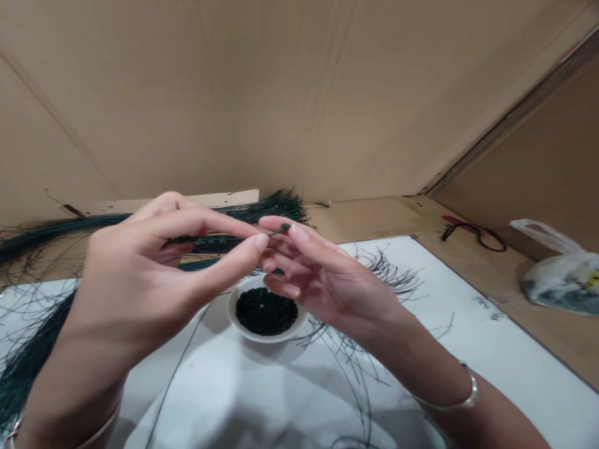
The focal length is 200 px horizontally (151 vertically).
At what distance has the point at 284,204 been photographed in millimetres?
470

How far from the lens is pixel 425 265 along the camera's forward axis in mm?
463

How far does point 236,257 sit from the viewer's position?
0.325ft

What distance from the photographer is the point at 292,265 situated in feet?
0.590

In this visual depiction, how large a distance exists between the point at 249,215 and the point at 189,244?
33.1 cm

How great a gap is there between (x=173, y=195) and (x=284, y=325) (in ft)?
0.947

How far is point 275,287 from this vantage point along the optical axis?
0.148m

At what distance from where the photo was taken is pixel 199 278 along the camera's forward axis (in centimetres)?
8.6

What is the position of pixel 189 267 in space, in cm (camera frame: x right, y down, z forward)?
(-21.4, 11.2, 35.4)

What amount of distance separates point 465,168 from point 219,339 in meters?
0.745

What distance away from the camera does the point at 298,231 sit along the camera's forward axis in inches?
5.23

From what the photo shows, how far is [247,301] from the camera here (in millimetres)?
303

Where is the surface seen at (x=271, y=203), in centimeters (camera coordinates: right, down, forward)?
(-6.6, -6.4, 44.9)

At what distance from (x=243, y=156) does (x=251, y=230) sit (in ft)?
1.022

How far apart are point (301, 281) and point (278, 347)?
20.7 centimetres

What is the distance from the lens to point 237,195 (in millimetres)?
521

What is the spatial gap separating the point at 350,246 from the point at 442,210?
348 mm

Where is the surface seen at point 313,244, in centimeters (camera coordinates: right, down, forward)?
(0.9, 1.8, 13.8)
